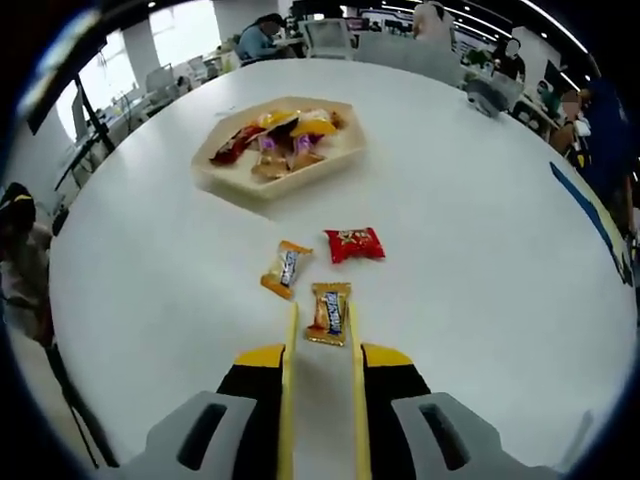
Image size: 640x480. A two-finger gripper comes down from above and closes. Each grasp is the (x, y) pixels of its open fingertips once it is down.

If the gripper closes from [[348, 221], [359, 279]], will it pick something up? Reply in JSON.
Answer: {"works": true}

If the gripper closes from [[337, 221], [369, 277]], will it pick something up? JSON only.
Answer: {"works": true}

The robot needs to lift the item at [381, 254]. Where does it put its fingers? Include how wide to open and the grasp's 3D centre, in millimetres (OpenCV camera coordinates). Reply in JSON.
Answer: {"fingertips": [[347, 224], [362, 272]], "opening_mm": 45, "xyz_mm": [24, 0, 165]}

